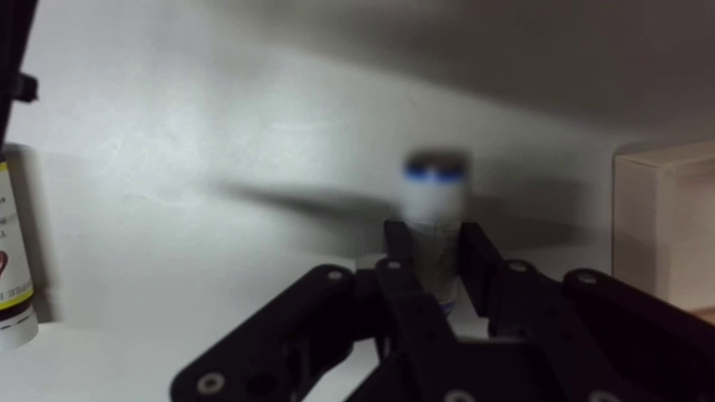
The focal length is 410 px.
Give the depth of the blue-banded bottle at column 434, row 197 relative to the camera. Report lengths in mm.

Approx. 160 mm

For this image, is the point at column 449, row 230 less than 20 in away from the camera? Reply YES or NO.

YES

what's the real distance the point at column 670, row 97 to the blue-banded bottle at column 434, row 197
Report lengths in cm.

Approx. 11.3 cm

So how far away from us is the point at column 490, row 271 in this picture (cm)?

Approx. 13.6 cm

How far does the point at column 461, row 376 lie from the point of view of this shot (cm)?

Approx. 7.5 cm

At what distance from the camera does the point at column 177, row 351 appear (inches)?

Approx. 7.6 in

